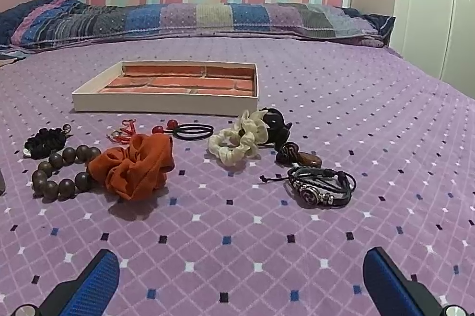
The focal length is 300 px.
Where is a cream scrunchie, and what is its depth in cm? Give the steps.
Location: (253, 128)
Endpoints: (217, 157), (264, 122)
Span in the image = √((264 − 217)² + (157 − 122)²) = 59 px
True span ≈ 7.0 cm
Distance = focal length × true span ÷ span in the image = 300 × 7.0 ÷ 59 = 35.6 cm
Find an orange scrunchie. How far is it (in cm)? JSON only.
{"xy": [133, 171], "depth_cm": 24.2}
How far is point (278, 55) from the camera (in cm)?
91.6
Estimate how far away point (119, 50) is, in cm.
100.3
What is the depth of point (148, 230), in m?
0.249
